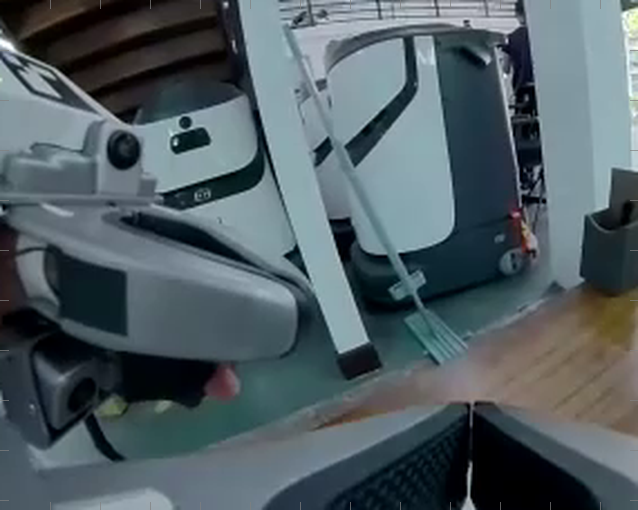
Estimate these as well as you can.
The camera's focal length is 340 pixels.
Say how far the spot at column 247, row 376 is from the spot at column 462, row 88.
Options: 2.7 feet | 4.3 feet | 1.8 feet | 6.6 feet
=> 4.3 feet
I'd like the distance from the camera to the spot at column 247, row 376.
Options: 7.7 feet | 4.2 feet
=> 4.2 feet
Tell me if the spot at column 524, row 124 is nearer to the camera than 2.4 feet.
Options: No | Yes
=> No
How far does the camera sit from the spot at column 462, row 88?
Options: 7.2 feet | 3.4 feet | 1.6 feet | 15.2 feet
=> 3.4 feet
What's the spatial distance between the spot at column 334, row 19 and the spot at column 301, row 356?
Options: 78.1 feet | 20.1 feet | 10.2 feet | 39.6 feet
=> 20.1 feet
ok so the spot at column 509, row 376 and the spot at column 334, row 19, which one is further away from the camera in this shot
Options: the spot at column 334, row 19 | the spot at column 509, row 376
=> the spot at column 334, row 19
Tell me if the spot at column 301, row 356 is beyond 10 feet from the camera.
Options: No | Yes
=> No
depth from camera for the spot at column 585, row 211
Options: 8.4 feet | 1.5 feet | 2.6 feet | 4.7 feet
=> 2.6 feet
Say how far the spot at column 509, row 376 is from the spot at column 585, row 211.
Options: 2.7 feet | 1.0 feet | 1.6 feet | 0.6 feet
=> 2.7 feet
